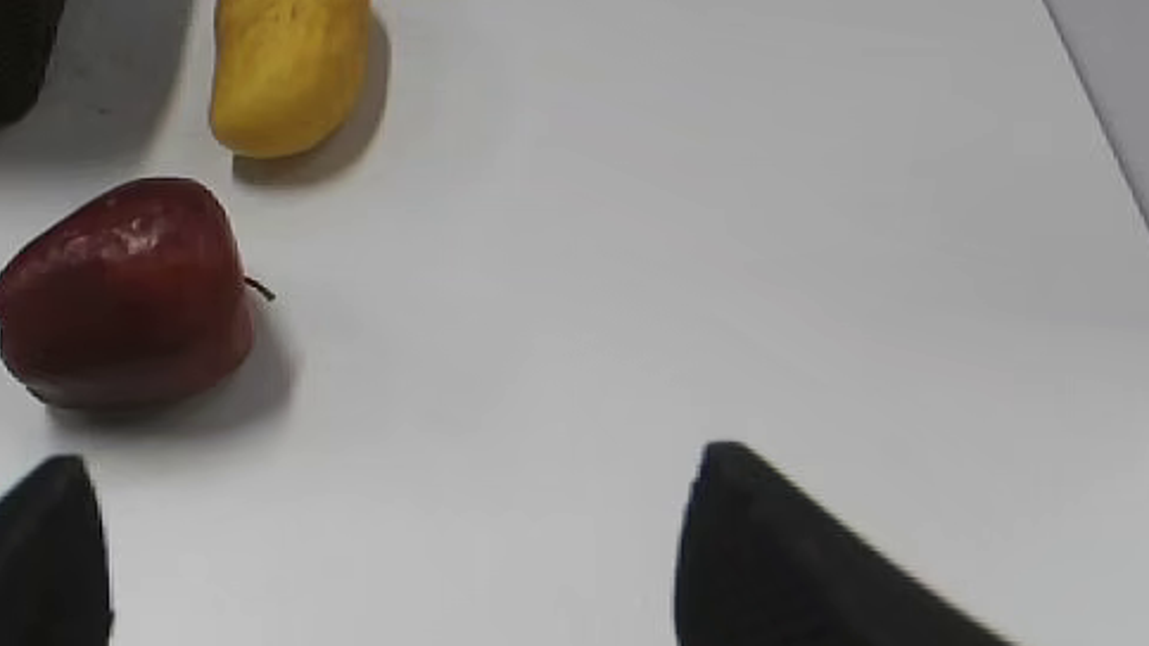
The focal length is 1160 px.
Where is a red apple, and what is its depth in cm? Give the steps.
Position in the image: (117, 312)
Edges: (0, 333), (240, 267)
Size in the image = sqrt((240 - 0)**2 + (333 - 267)**2) = 249 px
Real size ~ 7.6 cm
Depth = focal length * real size / size in the image = 1160 * 7.6 / 249 = 35.4 cm
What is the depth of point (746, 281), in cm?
42.8
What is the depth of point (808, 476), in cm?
38.0
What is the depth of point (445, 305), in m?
0.420
